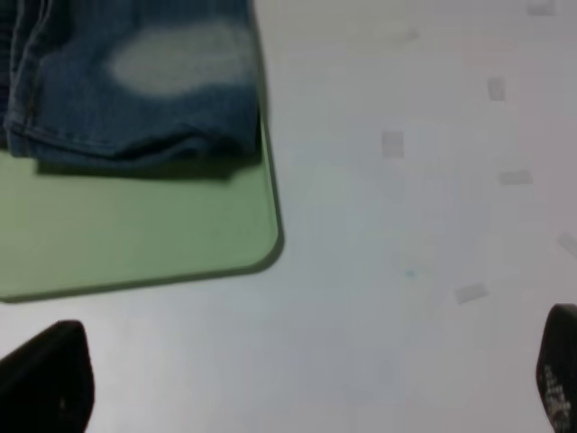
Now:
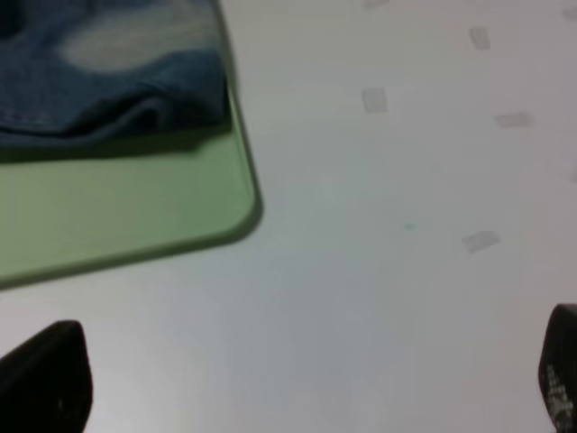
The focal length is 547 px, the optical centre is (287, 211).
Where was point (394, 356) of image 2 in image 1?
out of view
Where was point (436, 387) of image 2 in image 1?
out of view
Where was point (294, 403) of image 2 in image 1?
out of view
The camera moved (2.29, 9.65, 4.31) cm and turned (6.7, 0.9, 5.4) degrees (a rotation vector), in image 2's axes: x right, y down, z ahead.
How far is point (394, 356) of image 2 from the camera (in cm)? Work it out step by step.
In image 1: out of view, so can't triangulate
Depth by eye ≈ 26.7 cm
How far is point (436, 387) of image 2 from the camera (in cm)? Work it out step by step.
In image 1: out of view, so can't triangulate
Depth by eye ≈ 26.0 cm
